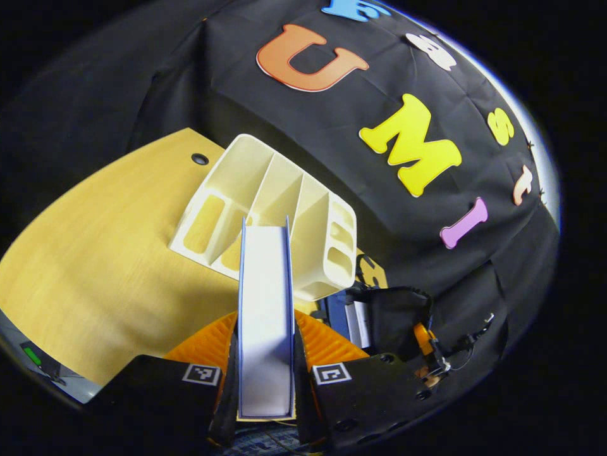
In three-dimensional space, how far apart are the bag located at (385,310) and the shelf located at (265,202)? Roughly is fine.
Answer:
approx. 466 millimeters
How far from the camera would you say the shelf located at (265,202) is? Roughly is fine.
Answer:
approx. 478 millimeters
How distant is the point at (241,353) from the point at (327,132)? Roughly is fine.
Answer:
approx. 655 millimeters
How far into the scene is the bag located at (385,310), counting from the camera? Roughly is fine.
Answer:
approx. 490 millimeters
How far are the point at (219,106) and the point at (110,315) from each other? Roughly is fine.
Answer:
approx. 683 millimeters
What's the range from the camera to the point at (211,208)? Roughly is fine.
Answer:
approx. 410 millimeters
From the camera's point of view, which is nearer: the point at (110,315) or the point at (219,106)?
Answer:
the point at (110,315)
